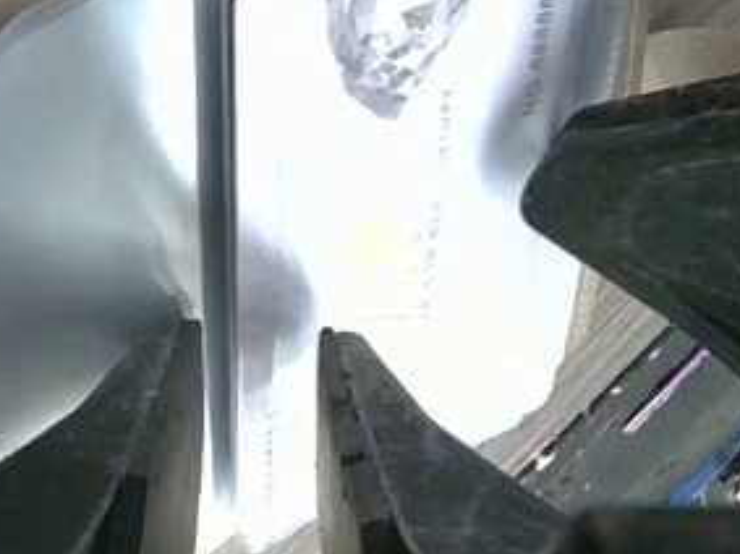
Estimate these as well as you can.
<question>Report the point-to-point distance between the surface at (458, 406) and the surface at (95, 37). Say it as you would aloud.</question>
<answer>Four inches.</answer>
<question>From the camera's point of view, which is nearer: the surface at (422, 79) or the surface at (487, 534)?</question>
<answer>The surface at (487, 534).</answer>
<question>How far into the scene is the surface at (228, 262), counting from the camera? Say it as you would aloud.</question>
<answer>Six inches.</answer>
<question>The surface at (487, 534) to the surface at (702, 327), how far? Say it as you would aloud.</question>
<answer>Three inches.</answer>
<question>How far is the surface at (283, 137) from where the picture was taken? Say it as you would aloud.</question>
<answer>Six inches.</answer>
